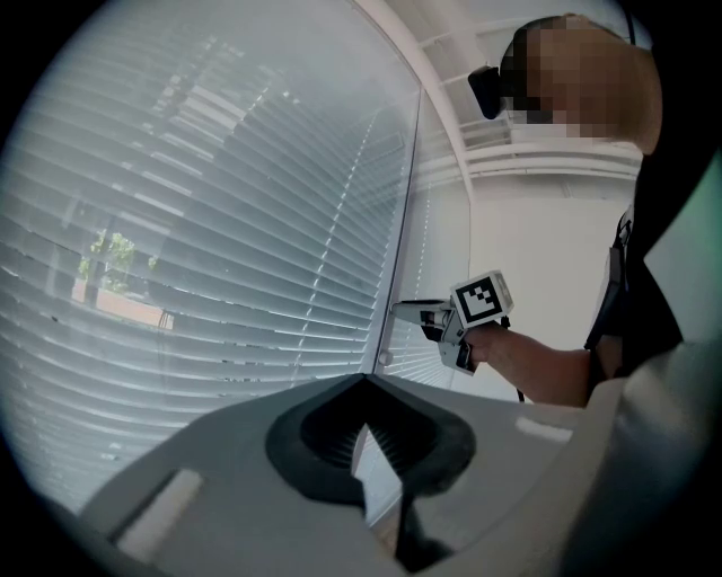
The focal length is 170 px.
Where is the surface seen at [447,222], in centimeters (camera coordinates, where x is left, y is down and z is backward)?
(-42.1, -32.7, -77.2)

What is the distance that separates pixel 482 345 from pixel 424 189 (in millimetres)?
547

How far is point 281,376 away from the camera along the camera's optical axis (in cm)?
21.2

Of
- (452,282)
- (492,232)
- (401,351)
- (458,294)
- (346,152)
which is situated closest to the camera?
(458,294)

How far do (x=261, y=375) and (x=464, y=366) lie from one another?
0.991ft

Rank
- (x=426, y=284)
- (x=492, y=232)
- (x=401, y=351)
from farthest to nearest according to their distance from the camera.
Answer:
(x=492, y=232) → (x=426, y=284) → (x=401, y=351)

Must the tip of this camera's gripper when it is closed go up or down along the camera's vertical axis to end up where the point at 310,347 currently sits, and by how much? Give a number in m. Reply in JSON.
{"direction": "down", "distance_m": 0.039}

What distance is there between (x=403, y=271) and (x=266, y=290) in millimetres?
325

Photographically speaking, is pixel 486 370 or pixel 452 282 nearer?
pixel 452 282

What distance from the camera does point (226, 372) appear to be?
0.513 ft

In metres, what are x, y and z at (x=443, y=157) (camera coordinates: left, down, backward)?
(-0.464, -0.752, -0.782)

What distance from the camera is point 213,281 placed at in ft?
0.483

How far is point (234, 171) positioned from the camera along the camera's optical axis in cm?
14.6

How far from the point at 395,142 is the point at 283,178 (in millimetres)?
386

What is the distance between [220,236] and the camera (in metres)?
0.149

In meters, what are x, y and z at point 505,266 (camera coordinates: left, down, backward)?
(-1.166, -0.174, -1.147)

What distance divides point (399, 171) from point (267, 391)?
56.2 cm

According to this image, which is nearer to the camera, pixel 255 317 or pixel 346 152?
pixel 255 317

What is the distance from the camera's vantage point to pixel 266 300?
196mm

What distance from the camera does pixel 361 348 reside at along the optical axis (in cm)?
33.5

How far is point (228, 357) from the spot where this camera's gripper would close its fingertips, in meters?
0.174

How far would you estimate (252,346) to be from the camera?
7.20 inches

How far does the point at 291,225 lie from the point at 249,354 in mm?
176

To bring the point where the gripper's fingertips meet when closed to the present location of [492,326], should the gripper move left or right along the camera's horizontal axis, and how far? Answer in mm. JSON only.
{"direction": "right", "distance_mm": 185}

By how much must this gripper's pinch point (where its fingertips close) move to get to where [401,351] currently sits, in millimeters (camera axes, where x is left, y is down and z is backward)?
(-99, 126, -348)

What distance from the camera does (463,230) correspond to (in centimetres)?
108.9

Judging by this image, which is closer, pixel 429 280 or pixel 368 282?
pixel 368 282
